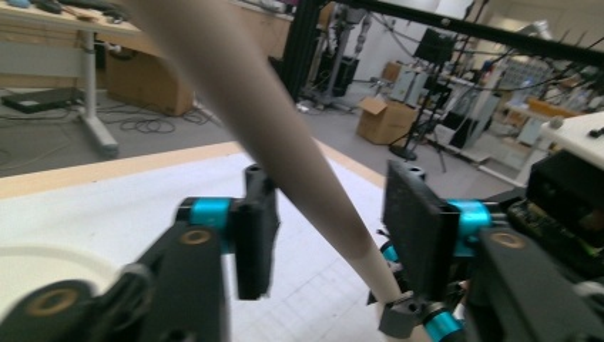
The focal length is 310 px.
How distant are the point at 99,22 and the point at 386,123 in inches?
88.95

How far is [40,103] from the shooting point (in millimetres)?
1793

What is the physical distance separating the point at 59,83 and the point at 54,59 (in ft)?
1.827

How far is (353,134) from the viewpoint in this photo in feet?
9.861

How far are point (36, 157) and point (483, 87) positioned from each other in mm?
3813

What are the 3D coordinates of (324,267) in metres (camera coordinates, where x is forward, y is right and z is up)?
(0.350, 0.025, -0.109)

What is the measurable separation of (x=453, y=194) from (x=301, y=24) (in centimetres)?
173.9

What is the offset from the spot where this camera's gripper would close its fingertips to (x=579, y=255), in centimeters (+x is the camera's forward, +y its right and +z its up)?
(3.6, 12.6, -3.4)

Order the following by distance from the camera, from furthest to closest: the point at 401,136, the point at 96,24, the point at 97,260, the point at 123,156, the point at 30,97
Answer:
the point at 401,136, the point at 30,97, the point at 123,156, the point at 96,24, the point at 97,260

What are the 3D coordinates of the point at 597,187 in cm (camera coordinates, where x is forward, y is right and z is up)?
(14.2, 13.6, -0.8)

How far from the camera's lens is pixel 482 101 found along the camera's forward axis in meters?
3.326

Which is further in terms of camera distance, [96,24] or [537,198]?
[96,24]

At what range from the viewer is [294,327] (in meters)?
0.272

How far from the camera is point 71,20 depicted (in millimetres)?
1156

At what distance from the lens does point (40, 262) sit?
249mm

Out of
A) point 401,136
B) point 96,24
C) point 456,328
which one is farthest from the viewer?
point 401,136

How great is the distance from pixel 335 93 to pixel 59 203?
144.18 inches

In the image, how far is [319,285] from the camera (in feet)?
1.062

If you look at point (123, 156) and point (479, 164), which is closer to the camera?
point (123, 156)

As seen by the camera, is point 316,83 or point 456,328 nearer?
point 456,328

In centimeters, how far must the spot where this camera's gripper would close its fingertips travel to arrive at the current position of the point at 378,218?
38.4

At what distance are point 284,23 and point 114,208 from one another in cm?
343.1

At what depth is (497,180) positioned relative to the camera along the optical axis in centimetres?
299.1

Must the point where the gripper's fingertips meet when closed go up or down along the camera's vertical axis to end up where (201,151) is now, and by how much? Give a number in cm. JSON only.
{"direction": "up", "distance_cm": 4.1}

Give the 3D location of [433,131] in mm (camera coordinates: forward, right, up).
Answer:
(3311, 1411, 422)

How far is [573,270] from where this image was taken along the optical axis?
146 mm

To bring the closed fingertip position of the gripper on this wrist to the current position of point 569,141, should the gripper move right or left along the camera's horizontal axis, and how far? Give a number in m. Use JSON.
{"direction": "right", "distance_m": 0.115}
